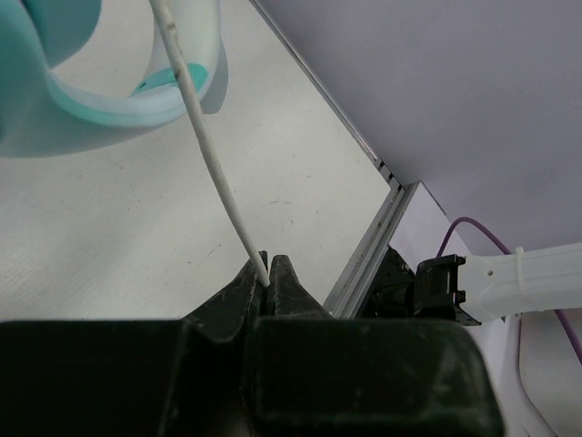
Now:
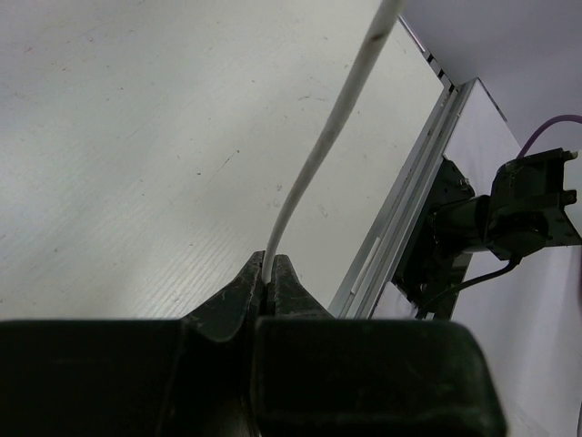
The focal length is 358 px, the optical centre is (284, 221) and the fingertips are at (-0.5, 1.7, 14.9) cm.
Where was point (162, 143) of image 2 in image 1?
[164, 239]
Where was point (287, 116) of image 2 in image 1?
[259, 217]
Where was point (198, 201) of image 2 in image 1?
[187, 283]
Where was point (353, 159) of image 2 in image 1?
[310, 249]
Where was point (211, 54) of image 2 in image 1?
[205, 172]
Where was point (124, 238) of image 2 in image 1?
[131, 310]
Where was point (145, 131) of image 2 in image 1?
[153, 231]
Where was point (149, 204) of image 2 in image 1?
[151, 285]
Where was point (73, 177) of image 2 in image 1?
[100, 265]
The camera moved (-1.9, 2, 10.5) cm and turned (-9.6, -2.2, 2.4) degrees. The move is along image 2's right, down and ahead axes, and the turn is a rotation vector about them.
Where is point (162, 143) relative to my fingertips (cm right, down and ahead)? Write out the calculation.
In image 1: (164, 239)
Lens distortion: small
With the camera's turn undone = (164, 239) rotated by (9.6, 2.2, -2.4) degrees = (178, 184)
Shift in y = 184 - 143 = 41 px
Pixels from centre = 184 - 221 = -37 px
Depth = (focal length * move down - pixels from centre * move ahead) / shift = (358 * 2 - (-37) * 10.5) / 41 = (716 - (-388.5)) / 41 = 1104.5 / 41 = 26.9 cm
Right of the camera = (x - centre x) * depth / focal length = (162 - 284) * 26.9 / 358 = -9.2 cm
Down from the camera = (y - centre y) * depth / focal length = (143 - 221) * 26.9 / 358 = -5.9 cm
From the fingertips = (right, down, depth) - fingertips = (-9.2, -5.9, 26.9) - (-0.5, 1.7, 14.9) = (-8.7, -7.6, 12.0) cm
Is that point where the fingertips would close? no
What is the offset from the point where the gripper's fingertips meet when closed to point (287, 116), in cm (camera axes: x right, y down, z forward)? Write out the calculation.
In image 1: (259, 217)
Lens distortion: small
With the camera's turn undone = (259, 217) rotated by (9.6, 2.2, -2.4) degrees = (271, 157)
Shift in y = 157 - 116 = 41 px
Pixels from centre = 157 - 221 = -64 px
Depth = (focal length * move down - pixels from centre * move ahead) / shift = (358 * 2 - (-64) * 10.5) / 41 = (716 - (-672)) / 41 = 1388 / 41 = 33.9 cm
Right of the camera = (x - centre x) * depth / focal length = (287 - 284) * 33.9 / 358 = 0.3 cm
Down from the camera = (y - centre y) * depth / focal length = (116 - 221) * 33.9 / 358 = -9.9 cm
From the fingertips = (right, down, depth) - fingertips = (0.3, -9.9, 33.9) - (-0.5, 1.7, 14.9) = (0.8, -11.6, 19.0) cm
Is that point where the fingertips would close? no
